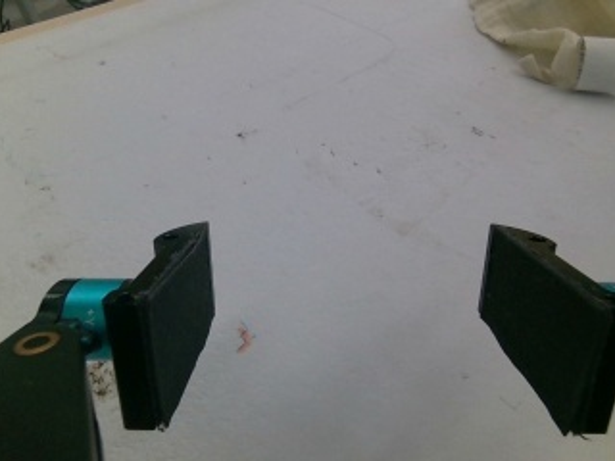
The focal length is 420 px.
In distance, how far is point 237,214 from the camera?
0.715ft

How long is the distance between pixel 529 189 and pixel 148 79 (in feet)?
0.878

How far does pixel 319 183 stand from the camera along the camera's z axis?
0.761ft

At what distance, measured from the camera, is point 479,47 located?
333 millimetres

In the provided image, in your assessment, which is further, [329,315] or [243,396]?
[329,315]

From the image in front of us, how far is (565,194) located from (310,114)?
0.158 meters

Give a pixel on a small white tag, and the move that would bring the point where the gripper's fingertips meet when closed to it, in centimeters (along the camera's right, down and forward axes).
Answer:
(602,64), offset (18.3, -11.6, 15.7)

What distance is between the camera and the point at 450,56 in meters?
0.323

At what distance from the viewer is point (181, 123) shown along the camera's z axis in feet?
0.891

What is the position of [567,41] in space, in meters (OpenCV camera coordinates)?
(0.175, -0.127, 0.277)

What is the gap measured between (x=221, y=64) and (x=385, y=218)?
19.5 cm

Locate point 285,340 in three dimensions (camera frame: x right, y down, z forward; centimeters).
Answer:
(-0.9, 4.5, 17.1)

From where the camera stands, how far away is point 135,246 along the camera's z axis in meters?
0.204

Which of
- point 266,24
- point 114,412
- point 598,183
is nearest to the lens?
point 114,412

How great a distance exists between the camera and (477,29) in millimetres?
354

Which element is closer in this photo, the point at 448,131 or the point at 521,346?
the point at 521,346

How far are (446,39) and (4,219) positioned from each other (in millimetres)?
337

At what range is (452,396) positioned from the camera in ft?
0.510
